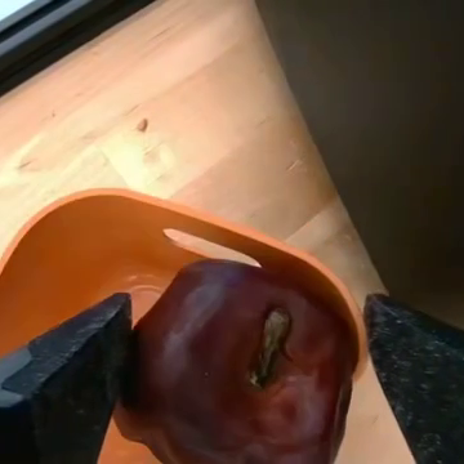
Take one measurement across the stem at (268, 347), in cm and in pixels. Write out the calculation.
Real size ≈ 1.8 cm
Opposite edges: (255, 387), (282, 311)
Size in the image = sqrt((282 - 255)^2 + (387 - 311)^2) = 81 px
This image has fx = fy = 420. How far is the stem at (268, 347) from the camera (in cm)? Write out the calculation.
Depth = focal length * real size / size in the image = 420 * 1.8 / 81 = 9.3 cm
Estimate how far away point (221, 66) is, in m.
0.210
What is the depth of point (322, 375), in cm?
9.4
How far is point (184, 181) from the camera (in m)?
0.191
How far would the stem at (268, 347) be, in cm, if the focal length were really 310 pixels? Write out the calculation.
Depth = focal length * real size / size in the image = 310 * 1.8 / 81 = 6.9 cm
